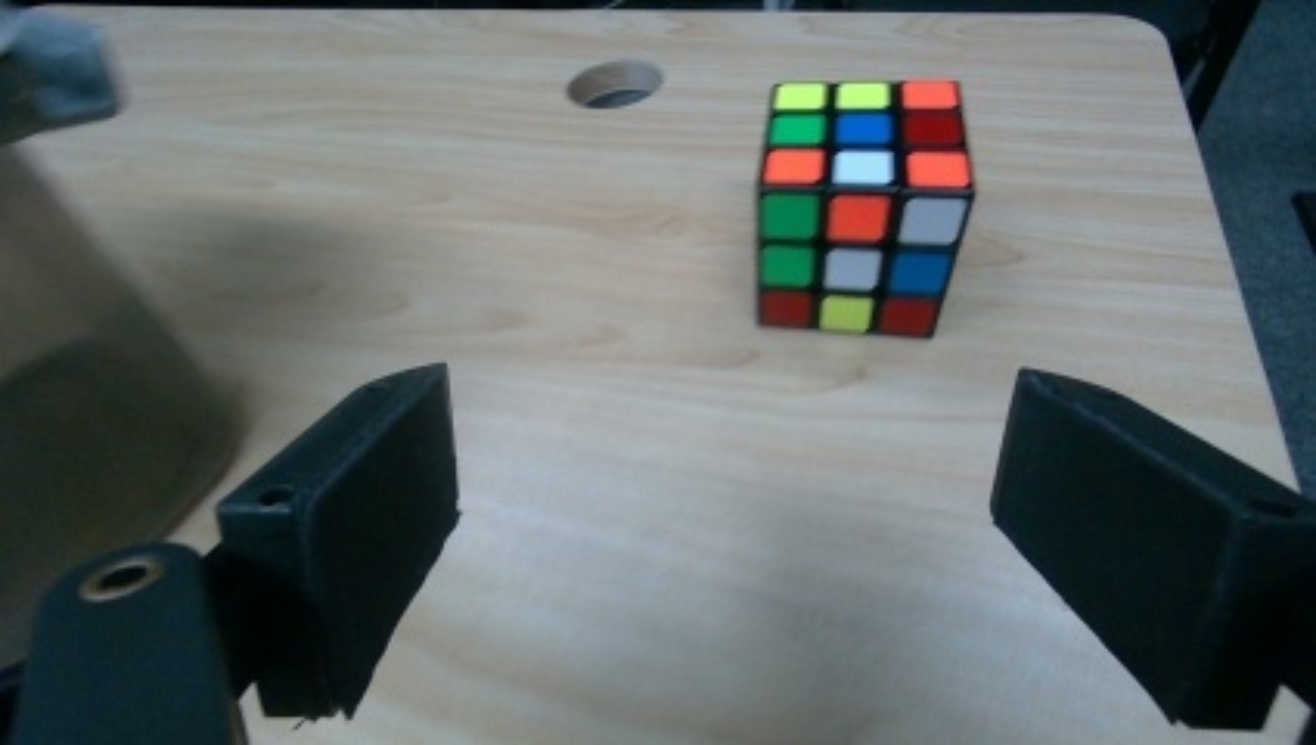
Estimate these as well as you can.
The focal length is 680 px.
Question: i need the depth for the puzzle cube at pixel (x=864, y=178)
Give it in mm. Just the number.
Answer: 177

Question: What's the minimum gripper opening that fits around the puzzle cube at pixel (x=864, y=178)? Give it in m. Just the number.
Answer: 0.054

